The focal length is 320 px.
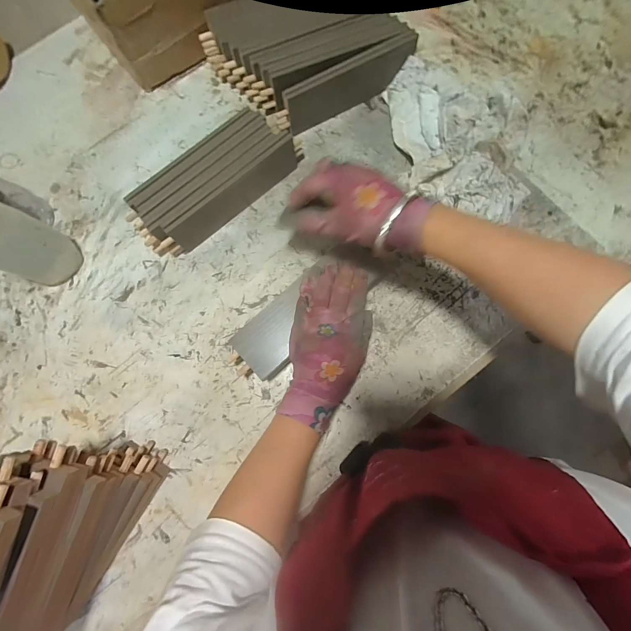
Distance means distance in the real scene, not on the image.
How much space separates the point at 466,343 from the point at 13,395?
620 mm

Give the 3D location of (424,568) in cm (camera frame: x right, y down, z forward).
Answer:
(6.2, 14.3, 17.9)

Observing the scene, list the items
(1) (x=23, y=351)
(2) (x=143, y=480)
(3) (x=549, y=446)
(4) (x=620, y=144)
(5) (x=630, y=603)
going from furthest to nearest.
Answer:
1. (3) (x=549, y=446)
2. (4) (x=620, y=144)
3. (1) (x=23, y=351)
4. (2) (x=143, y=480)
5. (5) (x=630, y=603)

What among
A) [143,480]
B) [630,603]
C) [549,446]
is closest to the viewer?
[630,603]

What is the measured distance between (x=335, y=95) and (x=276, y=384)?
16.68 inches

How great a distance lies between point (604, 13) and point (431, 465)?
0.80m

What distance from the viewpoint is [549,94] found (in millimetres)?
509

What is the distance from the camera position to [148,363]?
433mm

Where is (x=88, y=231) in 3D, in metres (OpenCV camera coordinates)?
(-0.334, -0.124, 0.468)

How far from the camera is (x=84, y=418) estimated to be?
1.398ft

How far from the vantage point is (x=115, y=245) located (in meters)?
0.46

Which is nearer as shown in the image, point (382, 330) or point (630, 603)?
point (630, 603)

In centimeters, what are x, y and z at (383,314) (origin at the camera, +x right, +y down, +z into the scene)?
(9.3, -0.1, 43.2)

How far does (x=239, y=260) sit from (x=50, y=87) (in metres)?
0.41

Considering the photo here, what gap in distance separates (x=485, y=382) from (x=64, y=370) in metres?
1.42

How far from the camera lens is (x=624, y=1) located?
0.54m

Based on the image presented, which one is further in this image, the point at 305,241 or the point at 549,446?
the point at 549,446

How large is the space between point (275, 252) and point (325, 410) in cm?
23.4

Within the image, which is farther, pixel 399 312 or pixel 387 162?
pixel 387 162

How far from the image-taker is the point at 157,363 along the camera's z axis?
431mm

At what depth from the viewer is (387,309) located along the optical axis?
433mm

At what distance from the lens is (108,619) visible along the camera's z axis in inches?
15.09

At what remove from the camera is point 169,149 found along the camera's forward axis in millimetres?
488
